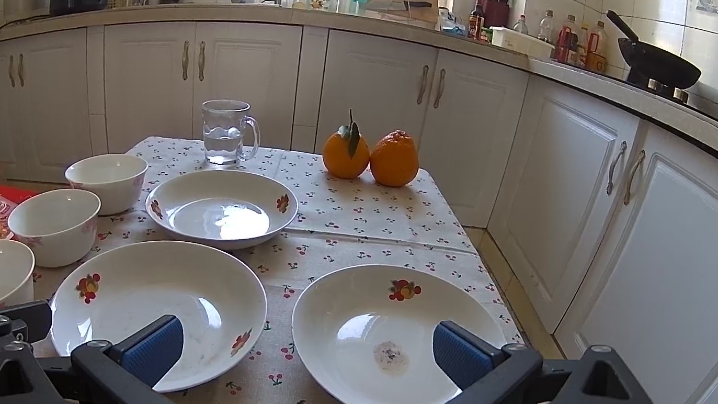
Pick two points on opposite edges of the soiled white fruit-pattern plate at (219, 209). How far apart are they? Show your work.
Actual size ≈ 17.8 cm
Edges: (146, 210), (297, 210)
Apparent size = 297 - 146 = 151 px
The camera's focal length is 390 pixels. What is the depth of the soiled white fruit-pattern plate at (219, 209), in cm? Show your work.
Depth = focal length * actual size / apparent size = 390 * 17.8 / 151 = 46.0 cm
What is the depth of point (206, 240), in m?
0.37
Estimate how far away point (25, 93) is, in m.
1.25
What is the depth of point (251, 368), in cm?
28.5
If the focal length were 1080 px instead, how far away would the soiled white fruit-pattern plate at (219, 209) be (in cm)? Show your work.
Depth = focal length * actual size / apparent size = 1080 * 17.8 / 151 = 127.3 cm
